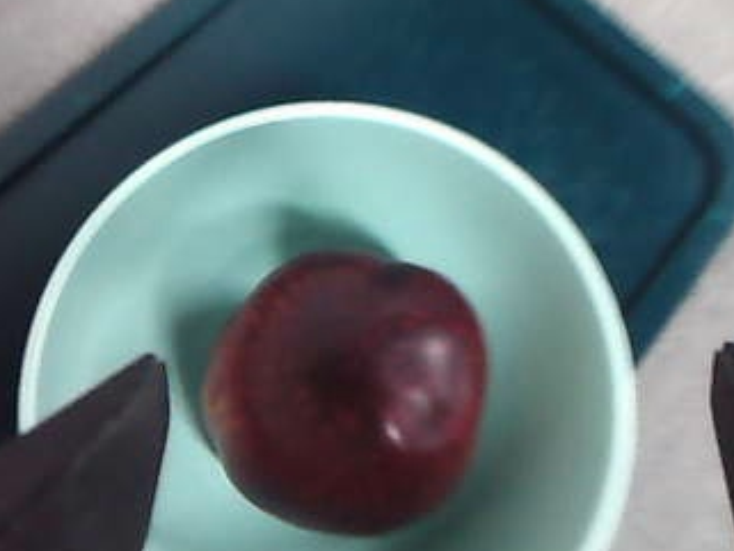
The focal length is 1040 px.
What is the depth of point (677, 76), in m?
0.322
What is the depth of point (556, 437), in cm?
23.4
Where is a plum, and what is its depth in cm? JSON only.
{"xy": [346, 392], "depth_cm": 20.6}
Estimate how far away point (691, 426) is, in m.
0.288
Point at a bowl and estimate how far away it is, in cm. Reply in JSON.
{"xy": [565, 264], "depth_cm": 23.8}
